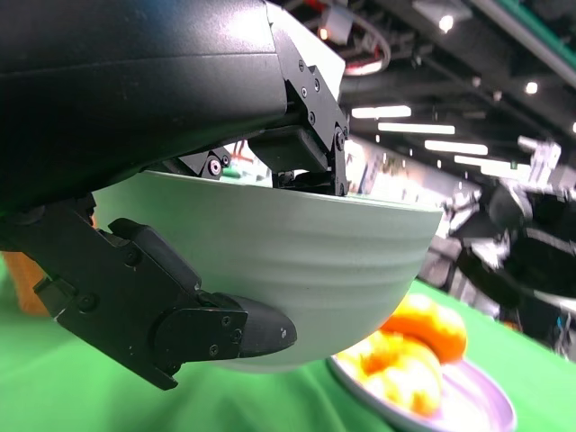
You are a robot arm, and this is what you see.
is point 526,130 behind point 492,275 depth-wise
(Y/N)
Y
Give me the depth of point 44,355. Roughly is fine. Don't use digits.
twenty-seven centimetres
What margin of depth does point 427,96 have over point 150,103? Roughly is fine. Don't use digits.
five hundred sixty centimetres
Figure out whether point 385,130 or point 400,328 is nearer the camera.
point 400,328
I'm wondering how far point 385,130 is from point 526,130. Roughly is fine. Don't use digits.
two hundred eighteen centimetres
